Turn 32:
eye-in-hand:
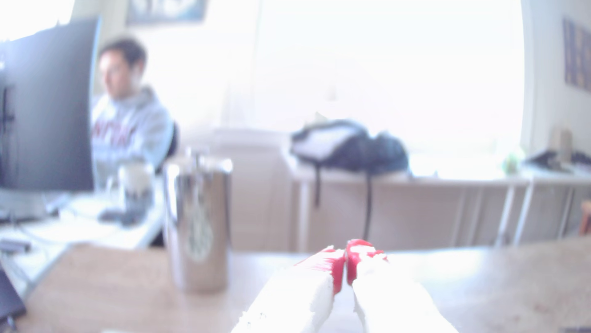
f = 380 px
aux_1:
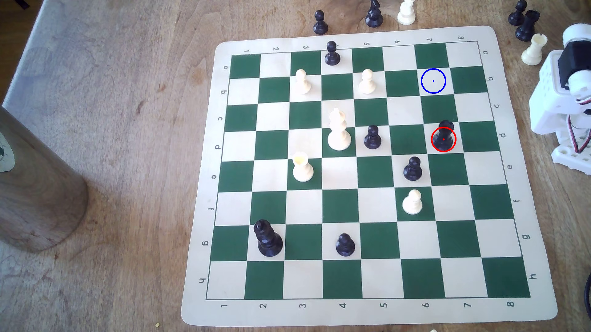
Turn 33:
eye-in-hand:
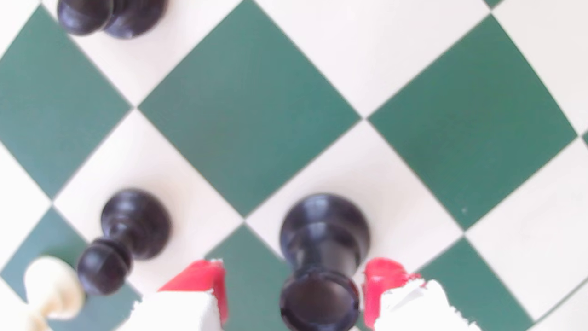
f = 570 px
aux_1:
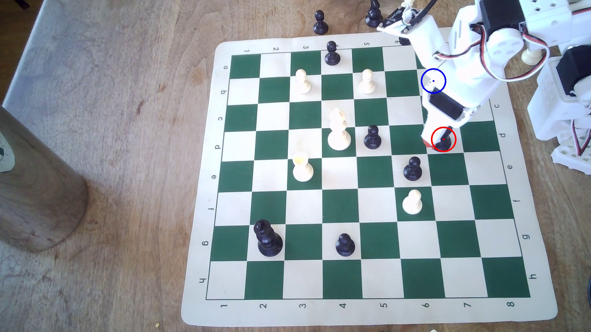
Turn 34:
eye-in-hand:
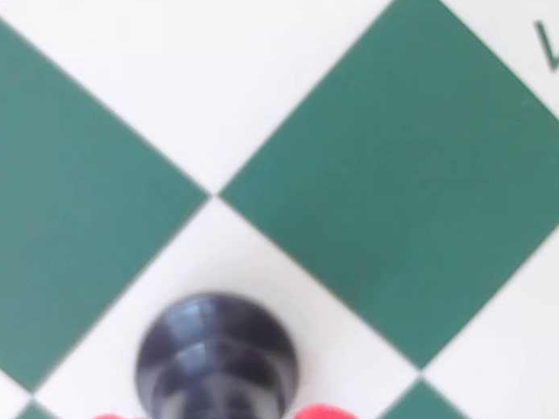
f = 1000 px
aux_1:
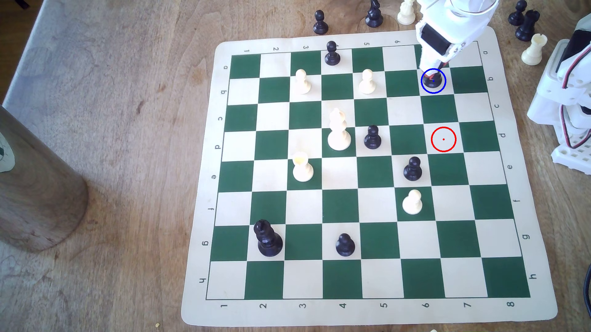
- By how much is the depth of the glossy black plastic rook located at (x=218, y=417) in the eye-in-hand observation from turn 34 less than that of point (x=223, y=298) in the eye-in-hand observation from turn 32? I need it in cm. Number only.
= 43.8
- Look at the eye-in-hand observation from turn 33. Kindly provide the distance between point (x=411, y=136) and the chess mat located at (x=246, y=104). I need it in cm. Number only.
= 3.7
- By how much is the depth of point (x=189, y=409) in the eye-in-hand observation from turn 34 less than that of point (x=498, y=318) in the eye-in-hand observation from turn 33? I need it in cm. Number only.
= 2.7
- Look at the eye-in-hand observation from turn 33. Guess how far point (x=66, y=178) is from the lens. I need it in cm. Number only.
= 13.4
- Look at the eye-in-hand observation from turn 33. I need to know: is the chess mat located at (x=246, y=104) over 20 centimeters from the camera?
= No
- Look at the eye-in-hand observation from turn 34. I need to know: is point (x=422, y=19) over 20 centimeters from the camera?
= No
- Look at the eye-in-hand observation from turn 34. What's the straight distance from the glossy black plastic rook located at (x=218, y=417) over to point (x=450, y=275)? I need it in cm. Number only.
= 4.1
